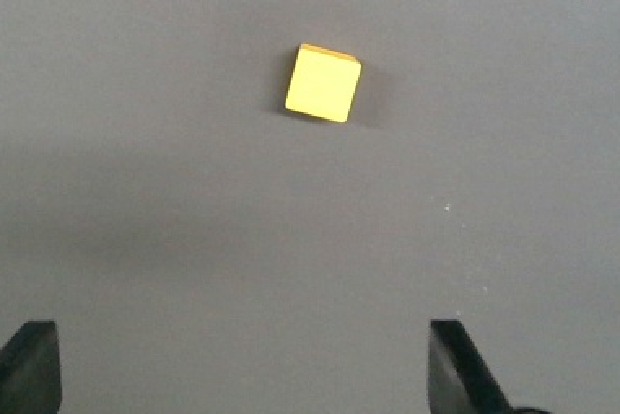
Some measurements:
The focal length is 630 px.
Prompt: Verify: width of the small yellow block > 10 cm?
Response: no

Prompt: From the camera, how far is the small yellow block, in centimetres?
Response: It's 50.1 cm away.

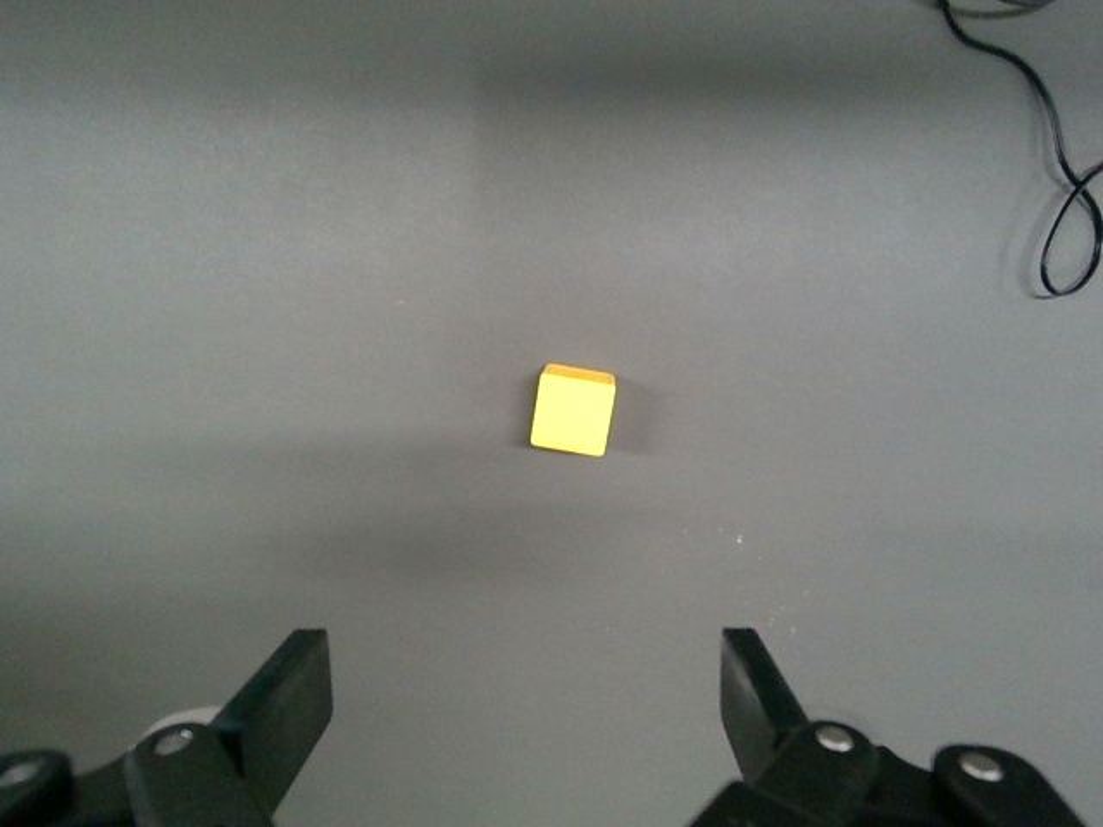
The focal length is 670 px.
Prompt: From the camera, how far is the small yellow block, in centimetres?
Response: It's 44.5 cm away.

